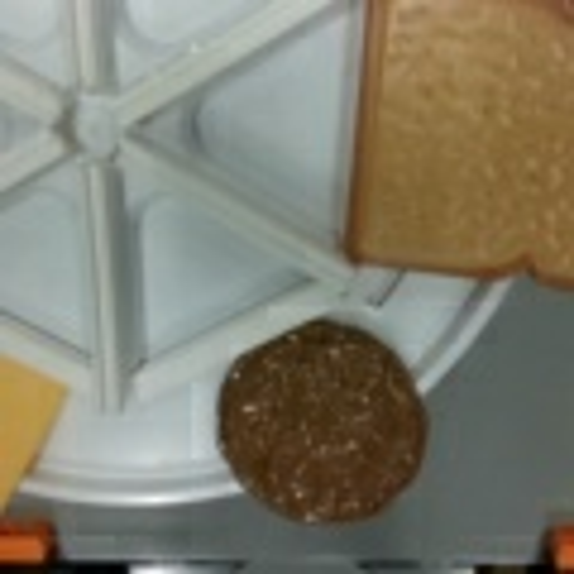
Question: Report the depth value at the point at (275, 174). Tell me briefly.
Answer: Looking through the camera, the point at (275, 174) is about 22.5 centimetres away.

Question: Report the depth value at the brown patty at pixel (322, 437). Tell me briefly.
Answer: Looking through the camera, the brown patty at pixel (322, 437) is about 25.1 centimetres away.

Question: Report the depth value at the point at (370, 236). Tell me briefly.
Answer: Looking through the camera, the point at (370, 236) is about 22.0 centimetres away.

